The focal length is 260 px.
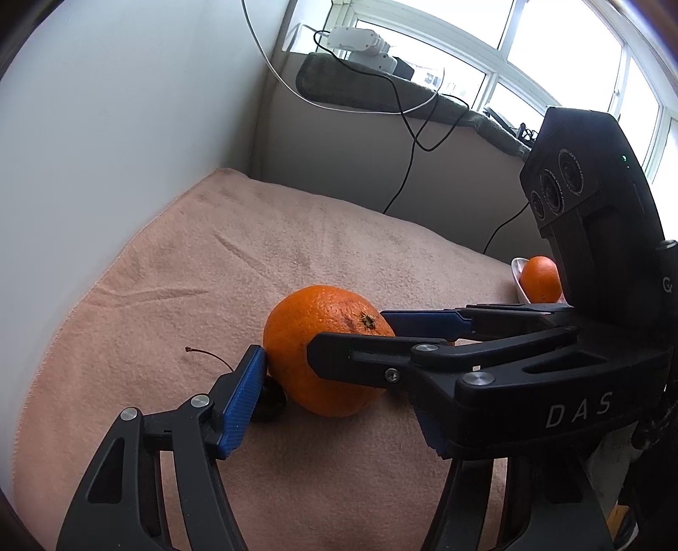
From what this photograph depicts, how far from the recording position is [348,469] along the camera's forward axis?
11.3 centimetres

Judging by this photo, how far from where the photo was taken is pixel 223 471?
9.5 cm

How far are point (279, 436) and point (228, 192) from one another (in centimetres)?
25.2

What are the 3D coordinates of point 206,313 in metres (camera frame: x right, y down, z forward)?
(-0.085, 0.020, 0.158)

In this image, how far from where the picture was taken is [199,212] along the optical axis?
227 mm

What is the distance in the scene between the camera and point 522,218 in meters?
0.437

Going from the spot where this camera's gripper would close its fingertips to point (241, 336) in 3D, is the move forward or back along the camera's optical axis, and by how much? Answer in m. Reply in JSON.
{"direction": "forward", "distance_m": 0.025}

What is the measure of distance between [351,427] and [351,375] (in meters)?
0.066

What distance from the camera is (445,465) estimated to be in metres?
0.122

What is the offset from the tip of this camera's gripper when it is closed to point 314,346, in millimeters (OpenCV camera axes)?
(-7, -10, -33)

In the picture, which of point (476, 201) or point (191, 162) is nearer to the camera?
point (191, 162)

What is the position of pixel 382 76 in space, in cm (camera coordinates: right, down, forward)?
(7.3, -31.4, 30.1)

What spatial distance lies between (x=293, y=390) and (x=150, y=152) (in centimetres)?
20.9

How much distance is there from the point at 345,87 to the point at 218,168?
0.772ft

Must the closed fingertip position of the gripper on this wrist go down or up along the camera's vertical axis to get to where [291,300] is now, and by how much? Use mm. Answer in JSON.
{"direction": "up", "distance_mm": 26}

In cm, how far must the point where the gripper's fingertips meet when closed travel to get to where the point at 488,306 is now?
9.4

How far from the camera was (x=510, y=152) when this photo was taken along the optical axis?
14.17 inches

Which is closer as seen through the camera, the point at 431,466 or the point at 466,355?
the point at 466,355

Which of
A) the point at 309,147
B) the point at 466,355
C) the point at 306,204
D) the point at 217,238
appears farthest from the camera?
the point at 309,147

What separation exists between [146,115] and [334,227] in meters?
0.215

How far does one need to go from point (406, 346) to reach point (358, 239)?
7.83 inches

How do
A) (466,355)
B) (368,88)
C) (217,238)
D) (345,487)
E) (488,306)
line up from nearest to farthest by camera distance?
(466,355), (345,487), (488,306), (217,238), (368,88)

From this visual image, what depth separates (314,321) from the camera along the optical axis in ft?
0.376

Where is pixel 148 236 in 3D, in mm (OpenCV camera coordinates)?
(-159, -39, 180)

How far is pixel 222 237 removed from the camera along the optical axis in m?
0.213

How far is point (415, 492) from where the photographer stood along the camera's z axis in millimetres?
107

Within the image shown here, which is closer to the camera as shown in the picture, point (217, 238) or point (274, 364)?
point (274, 364)
